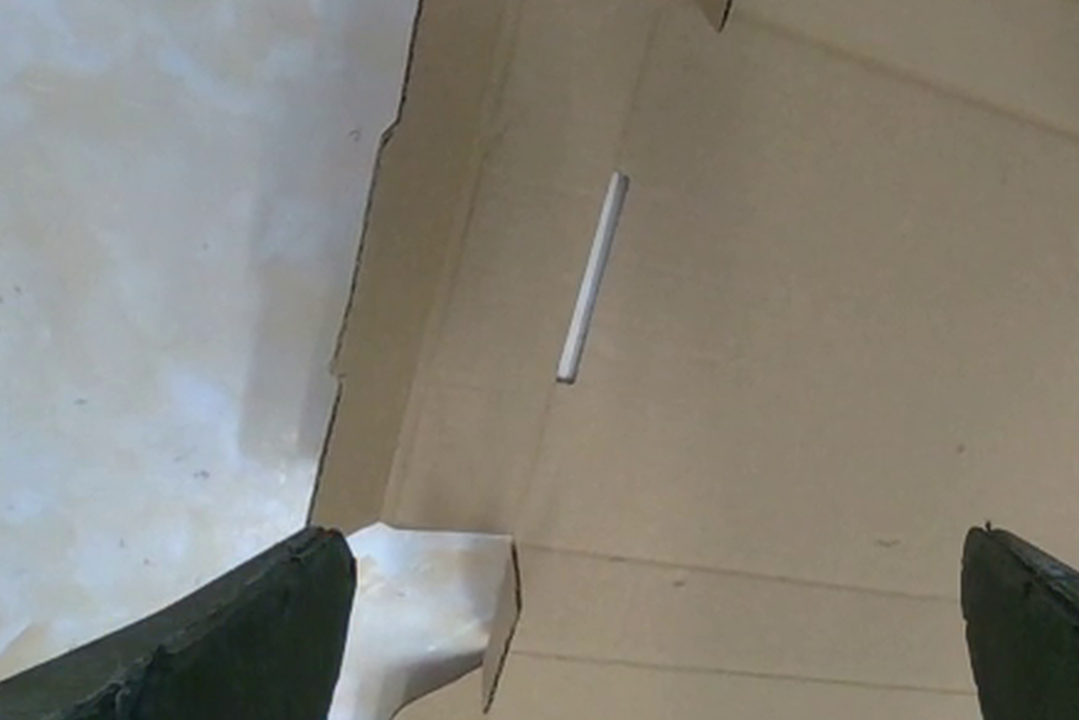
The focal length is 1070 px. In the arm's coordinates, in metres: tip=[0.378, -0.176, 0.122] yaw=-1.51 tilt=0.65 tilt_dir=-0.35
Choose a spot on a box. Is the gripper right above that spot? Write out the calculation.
Box: at (799, 314)
Spot straight below the gripper: (519, 382)
Offset right in the image ~ 0.070 m
Offset up in the image ~ 0.013 m
Image right, in the arm's axes = (cos(yaw), sin(yaw)) = (cos(-1.51), sin(-1.51)) = (0.061, -0.998)
Image up, in the arm's axes = (-sin(yaw), cos(yaw)) = (0.998, 0.061)
Move = offset right * image right + offset up * image up = 0.070 * (0.061, -0.998) + 0.013 * (0.998, 0.061) = (0.017, -0.069) m
Target = tip + move = (0.378, -0.176) + (0.017, -0.069) = (0.395, -0.245) m
Distance to move = sqrt(0.017**2 + (-0.069)**2) = 0.071 m
Lined up (within 0.02 m)? 0.071 >= 0.02, so no
